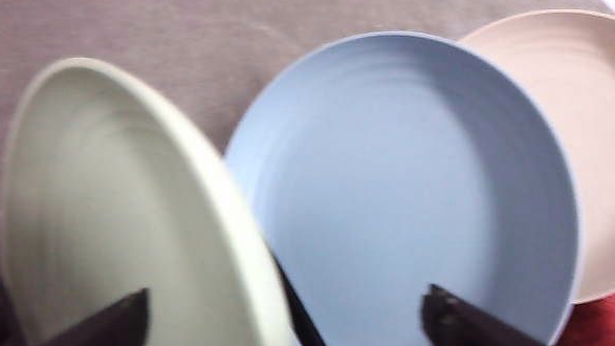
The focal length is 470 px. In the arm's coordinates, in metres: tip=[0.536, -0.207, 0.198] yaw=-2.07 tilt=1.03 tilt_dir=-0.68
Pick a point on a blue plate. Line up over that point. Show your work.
Blue plate: pixel (405, 216)
Where the gripper would land: (287, 302)
Gap right in the picture: about 0.078 m
Gap up in the picture: about 0.082 m
Picture right, in the arm's axes = (cos(yaw), sin(yaw)) = (cos(-2.07), sin(-2.07)) = (-0.479, -0.878)
Picture up, in the arm's axes = (-sin(yaw), cos(yaw)) = (0.878, -0.479)
Move = gap right * picture right + gap up * picture up = 0.078 * (-0.479, -0.878) + 0.082 * (0.878, -0.479) = (0.035, -0.108) m
New position = tip + move = (0.536, -0.207) + (0.035, -0.108) = (0.571, -0.315) m
Length of the move = sqrt(0.035^2 + (-0.108)^2) = 0.114 m
Lined up already (within 0.02 m)? 0.114 >= 0.02, so no
